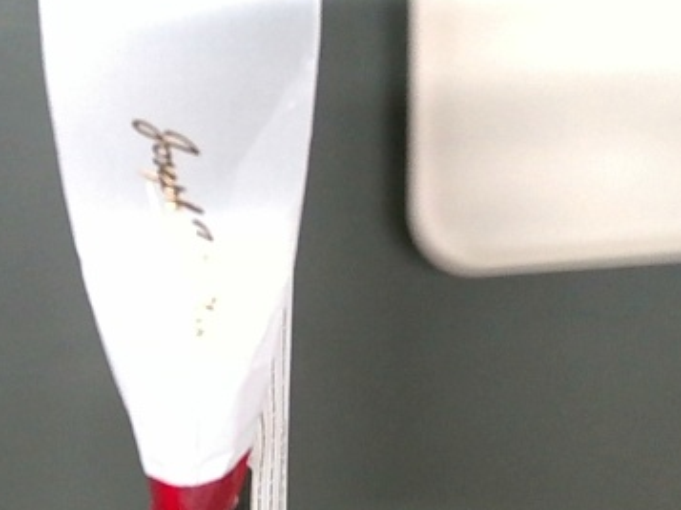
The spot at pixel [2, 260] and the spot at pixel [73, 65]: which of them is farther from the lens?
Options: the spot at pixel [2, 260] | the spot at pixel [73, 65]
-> the spot at pixel [2, 260]
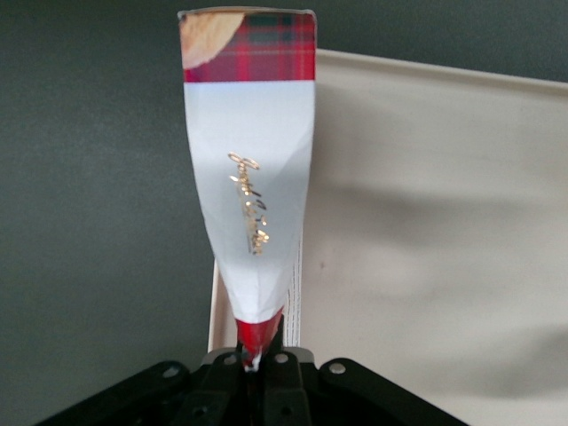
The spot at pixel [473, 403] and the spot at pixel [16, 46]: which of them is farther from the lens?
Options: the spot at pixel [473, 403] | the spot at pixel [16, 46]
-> the spot at pixel [473, 403]
